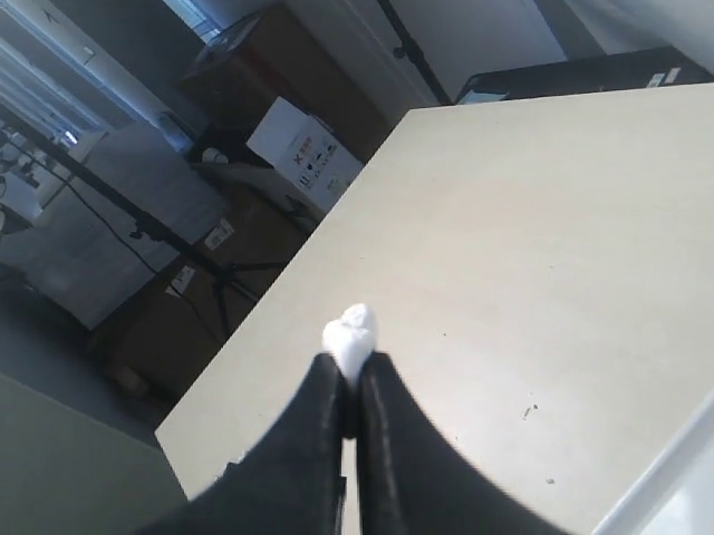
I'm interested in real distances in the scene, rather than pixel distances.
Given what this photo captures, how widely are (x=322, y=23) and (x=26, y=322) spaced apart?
137.7 cm

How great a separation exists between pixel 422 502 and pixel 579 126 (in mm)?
702

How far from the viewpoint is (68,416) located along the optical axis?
1456 mm

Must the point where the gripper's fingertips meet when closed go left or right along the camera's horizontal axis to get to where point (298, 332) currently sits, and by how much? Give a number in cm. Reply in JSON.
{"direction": "left", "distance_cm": 8.2}

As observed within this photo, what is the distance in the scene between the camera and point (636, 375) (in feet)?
1.43

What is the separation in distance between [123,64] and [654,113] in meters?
2.90

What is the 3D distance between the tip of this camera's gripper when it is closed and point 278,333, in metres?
0.73

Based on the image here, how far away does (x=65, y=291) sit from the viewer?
1803mm

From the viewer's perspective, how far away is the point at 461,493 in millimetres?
68

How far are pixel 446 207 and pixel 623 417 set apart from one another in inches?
15.33

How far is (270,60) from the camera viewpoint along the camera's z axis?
1.89m

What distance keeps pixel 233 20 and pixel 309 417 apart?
2.49 meters

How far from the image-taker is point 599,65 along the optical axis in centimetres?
109.3

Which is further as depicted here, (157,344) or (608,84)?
(157,344)

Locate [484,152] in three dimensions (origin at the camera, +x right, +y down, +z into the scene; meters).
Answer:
(0.185, -0.133, 0.789)

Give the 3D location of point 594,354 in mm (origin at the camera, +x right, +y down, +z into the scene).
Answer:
(203, 94, 472)

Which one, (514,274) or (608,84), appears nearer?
(514,274)

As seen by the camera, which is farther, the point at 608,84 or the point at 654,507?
the point at 608,84

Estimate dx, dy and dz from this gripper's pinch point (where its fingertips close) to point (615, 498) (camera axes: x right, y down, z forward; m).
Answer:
(0.182, 0.146, 0.269)

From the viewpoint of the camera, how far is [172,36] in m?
2.62

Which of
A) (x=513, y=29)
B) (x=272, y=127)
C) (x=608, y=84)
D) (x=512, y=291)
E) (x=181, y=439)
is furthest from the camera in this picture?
(x=272, y=127)

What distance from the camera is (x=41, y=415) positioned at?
1427 millimetres

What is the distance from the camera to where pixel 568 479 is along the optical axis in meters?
0.42

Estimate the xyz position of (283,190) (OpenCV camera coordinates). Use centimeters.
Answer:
(-24.0, -18.4, 183.8)

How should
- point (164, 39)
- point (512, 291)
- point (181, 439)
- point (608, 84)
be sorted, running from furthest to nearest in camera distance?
1. point (164, 39)
2. point (608, 84)
3. point (181, 439)
4. point (512, 291)

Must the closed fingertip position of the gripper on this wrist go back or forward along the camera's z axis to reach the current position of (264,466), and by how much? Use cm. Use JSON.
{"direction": "back", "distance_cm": 4.6}

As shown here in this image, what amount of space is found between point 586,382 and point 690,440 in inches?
3.60
